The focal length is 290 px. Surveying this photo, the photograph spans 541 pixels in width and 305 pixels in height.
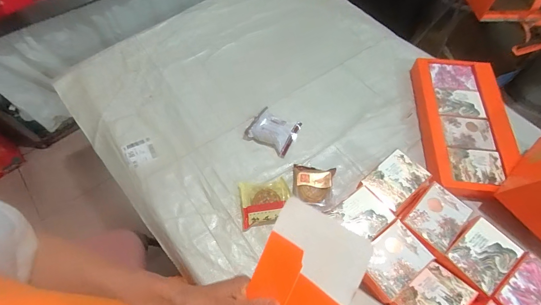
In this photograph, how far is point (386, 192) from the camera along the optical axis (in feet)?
2.093

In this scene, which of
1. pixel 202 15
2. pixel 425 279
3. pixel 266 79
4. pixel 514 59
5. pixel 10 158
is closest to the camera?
pixel 425 279

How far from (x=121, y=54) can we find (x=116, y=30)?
52.0 cm

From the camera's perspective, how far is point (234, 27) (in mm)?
1036

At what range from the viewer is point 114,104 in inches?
34.11

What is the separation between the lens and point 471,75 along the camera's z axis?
87.6cm

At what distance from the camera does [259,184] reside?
745 mm

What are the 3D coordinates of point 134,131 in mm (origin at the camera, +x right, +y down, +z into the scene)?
(-389, -59, 821)

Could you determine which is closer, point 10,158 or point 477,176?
point 477,176

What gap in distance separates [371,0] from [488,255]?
5.633 ft

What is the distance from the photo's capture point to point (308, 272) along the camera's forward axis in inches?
10.64

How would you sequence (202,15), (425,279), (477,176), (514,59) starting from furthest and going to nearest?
(514,59), (202,15), (477,176), (425,279)

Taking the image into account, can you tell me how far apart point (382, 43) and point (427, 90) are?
10.25 inches

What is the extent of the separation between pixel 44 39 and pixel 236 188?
1.101 m

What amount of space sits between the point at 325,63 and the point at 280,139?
35.0 cm

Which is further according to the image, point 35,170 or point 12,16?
point 35,170

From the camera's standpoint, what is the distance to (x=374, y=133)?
0.818 metres

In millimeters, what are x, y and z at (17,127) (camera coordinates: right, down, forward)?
(-1242, -123, 1407)

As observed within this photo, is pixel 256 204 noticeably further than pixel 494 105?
No

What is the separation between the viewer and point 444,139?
76.5cm

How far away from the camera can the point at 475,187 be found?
691 millimetres

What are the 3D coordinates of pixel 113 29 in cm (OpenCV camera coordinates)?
(-73.7, -57.7, 134.4)

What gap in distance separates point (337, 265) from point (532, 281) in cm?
55.6
